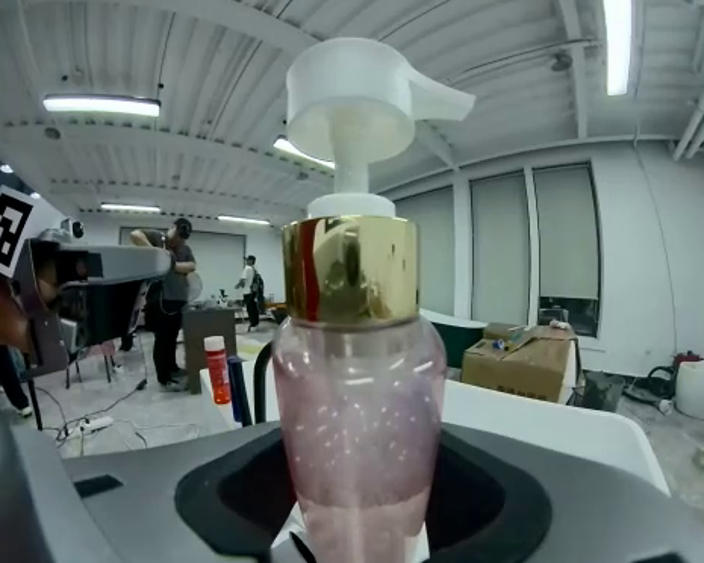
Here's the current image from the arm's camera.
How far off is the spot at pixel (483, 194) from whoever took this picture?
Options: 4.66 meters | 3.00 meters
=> 3.00 meters
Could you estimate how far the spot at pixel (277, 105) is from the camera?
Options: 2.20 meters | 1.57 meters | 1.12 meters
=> 2.20 meters
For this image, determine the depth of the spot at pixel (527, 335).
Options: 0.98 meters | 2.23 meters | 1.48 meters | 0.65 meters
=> 1.48 meters
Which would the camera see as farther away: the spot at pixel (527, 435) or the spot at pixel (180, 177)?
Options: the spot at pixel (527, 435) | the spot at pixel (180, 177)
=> the spot at pixel (180, 177)
